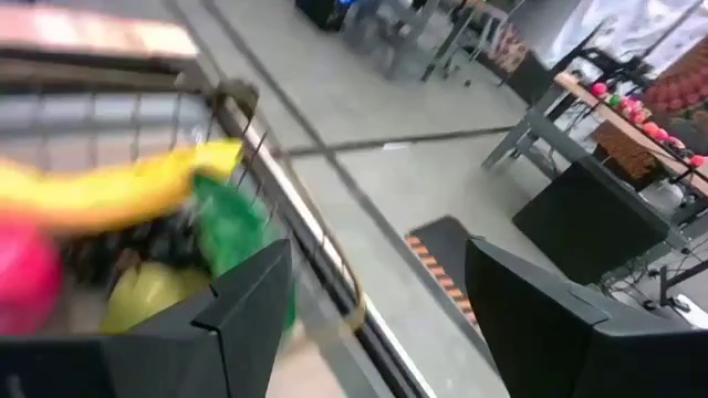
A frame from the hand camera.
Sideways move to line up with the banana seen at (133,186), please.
left: 15.7 centimeters
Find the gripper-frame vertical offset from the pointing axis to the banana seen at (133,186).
down: 2.3 centimeters
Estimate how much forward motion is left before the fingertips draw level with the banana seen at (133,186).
about 13.0 centimeters
